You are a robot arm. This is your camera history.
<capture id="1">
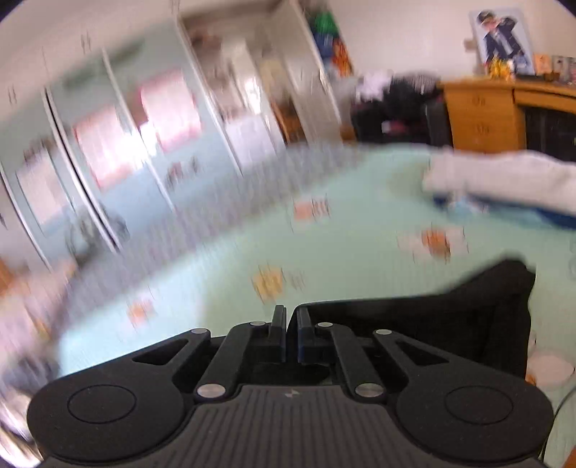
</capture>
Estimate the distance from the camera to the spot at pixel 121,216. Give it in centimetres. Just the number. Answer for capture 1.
204
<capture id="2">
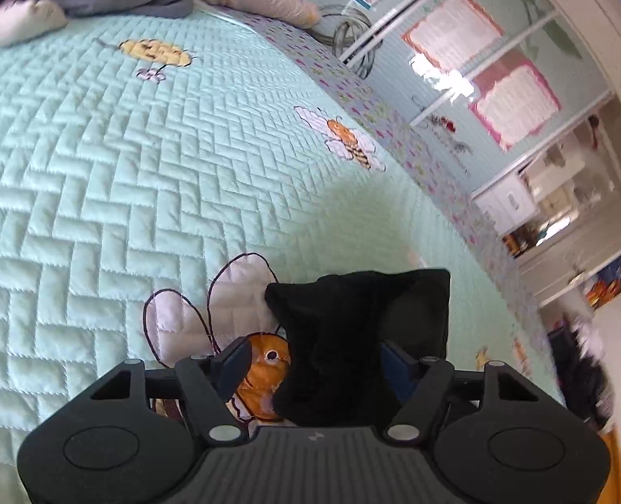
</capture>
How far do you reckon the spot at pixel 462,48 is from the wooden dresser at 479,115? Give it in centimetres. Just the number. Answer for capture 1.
72
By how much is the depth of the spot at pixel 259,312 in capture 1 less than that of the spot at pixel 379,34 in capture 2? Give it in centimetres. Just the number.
119
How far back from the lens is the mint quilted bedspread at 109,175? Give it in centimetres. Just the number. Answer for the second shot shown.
15
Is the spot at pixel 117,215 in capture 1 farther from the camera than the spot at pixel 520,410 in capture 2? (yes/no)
yes
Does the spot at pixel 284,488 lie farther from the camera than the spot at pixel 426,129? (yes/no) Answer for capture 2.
no
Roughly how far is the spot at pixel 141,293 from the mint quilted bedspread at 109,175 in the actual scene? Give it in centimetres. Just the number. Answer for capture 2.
8
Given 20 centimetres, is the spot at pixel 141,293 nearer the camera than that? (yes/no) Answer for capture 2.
yes
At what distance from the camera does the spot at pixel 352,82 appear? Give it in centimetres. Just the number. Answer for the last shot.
92
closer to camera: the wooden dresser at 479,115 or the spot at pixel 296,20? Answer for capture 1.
wooden dresser at 479,115
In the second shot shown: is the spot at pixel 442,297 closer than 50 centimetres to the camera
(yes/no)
yes
